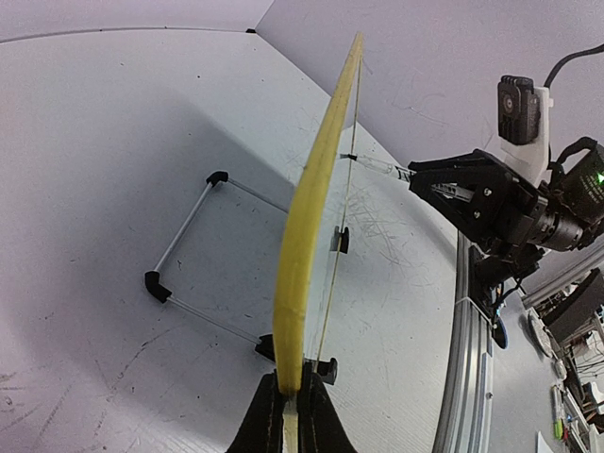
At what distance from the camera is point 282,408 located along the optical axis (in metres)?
0.07

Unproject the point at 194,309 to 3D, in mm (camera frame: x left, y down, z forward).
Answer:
(77, 69, 237)

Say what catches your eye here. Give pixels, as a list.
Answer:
- wire stand [183, 226]

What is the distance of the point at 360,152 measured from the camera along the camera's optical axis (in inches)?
24.57

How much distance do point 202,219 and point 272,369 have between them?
5.87 inches

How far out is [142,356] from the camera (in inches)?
7.52

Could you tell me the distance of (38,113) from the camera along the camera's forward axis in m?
0.24

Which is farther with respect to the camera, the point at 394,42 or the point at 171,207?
the point at 394,42

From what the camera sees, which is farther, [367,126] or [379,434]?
[367,126]

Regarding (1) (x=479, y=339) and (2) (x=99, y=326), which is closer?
(2) (x=99, y=326)

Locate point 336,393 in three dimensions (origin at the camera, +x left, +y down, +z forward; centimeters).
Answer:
(-3.8, 15.6, 26.1)

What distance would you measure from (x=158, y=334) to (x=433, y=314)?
381 millimetres

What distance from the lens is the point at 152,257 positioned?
0.24m

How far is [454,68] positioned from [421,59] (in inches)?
3.11

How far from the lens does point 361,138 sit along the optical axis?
681 mm

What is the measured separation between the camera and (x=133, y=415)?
0.16 meters

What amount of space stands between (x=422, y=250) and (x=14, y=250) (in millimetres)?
553

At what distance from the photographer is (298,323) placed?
6.4 centimetres
